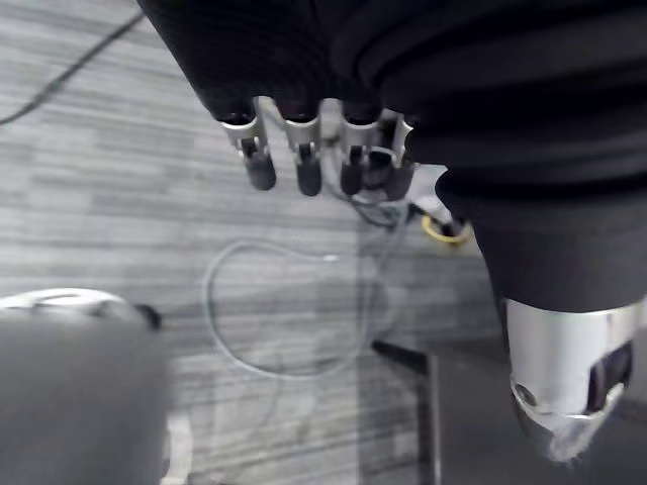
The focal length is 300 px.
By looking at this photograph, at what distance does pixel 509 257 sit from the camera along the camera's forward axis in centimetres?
7.8

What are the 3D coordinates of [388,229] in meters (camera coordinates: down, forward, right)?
(-0.050, 0.693, 0.126)

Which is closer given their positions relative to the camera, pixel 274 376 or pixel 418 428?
pixel 274 376

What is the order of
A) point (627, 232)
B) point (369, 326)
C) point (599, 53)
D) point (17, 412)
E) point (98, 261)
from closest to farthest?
point (599, 53), point (627, 232), point (17, 412), point (98, 261), point (369, 326)

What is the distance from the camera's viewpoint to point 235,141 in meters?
0.113

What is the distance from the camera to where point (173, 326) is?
54.5cm

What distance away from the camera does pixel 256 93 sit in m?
0.085

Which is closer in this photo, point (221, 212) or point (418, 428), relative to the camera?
point (221, 212)

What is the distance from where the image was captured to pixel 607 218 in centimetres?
6.1

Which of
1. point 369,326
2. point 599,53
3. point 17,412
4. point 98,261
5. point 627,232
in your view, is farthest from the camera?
point 369,326

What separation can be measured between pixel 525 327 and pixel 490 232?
4.4 cm

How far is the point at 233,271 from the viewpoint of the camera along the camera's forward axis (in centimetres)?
57.6

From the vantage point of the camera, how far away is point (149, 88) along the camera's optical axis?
1.821ft

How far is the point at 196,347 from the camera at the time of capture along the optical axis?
54.8cm

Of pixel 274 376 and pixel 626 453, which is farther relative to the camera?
pixel 274 376

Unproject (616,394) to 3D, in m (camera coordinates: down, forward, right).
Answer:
(0.048, 0.101, 0.095)

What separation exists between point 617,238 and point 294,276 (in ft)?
1.855

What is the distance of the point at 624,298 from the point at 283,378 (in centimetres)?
58.7

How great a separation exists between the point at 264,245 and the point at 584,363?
550 mm

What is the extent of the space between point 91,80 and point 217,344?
20.35 inches

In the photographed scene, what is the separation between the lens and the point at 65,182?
51.0cm

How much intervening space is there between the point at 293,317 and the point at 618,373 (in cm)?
54.6

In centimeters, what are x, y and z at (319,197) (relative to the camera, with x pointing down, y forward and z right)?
(-11.6, 64.6, -2.9)
